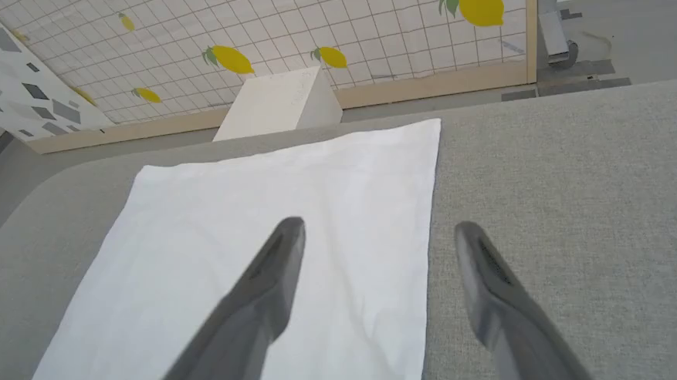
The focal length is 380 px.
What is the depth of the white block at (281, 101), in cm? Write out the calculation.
True span: about 25.8 cm
Endpoints: (229, 109), (333, 94)
Span in the image = sqrt((333 - 229)^2 + (109 - 94)^2) = 105 px
Distance from the camera = focal length * true span / span in the image = 380 * 25.8 / 105 = 93.4 cm
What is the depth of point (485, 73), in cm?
84.3
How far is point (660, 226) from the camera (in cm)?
22.3
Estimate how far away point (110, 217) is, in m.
0.424
